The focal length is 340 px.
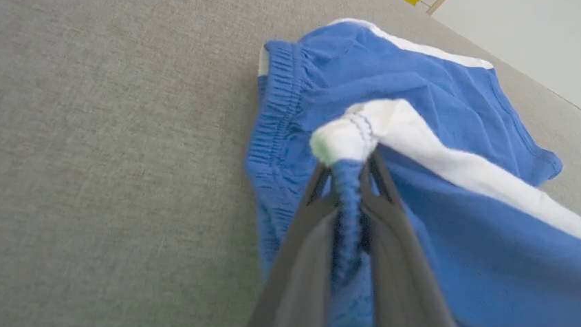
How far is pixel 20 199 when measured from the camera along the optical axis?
0.142 metres

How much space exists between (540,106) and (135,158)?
0.485 metres

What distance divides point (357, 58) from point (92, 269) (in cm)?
19.2

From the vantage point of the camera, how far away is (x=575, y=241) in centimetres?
13.4

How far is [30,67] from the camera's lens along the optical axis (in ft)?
0.537

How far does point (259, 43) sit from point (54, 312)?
0.574 ft

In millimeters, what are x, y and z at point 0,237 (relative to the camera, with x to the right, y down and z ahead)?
(-105, 27, 136)

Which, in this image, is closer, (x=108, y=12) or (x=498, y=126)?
(x=108, y=12)

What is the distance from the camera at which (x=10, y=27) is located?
0.168 meters

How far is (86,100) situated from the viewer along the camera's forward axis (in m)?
0.167

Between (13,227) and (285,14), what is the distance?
0.676ft

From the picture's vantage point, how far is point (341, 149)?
0.294 ft

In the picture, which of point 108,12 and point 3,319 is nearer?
point 3,319

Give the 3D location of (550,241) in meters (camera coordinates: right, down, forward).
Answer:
(0.107, 0.033, 0.129)

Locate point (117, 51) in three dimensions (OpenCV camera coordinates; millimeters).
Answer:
(-91, -60, 184)

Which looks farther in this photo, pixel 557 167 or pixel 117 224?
pixel 557 167

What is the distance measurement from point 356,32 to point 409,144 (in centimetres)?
15.6

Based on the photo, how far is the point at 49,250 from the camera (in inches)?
5.51

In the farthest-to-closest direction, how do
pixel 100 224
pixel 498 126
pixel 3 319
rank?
pixel 498 126
pixel 100 224
pixel 3 319

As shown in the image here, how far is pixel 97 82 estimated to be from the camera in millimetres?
173

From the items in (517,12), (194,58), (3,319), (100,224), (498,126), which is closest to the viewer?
(3,319)

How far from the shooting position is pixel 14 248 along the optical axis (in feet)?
0.446

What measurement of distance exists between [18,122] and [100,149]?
33mm
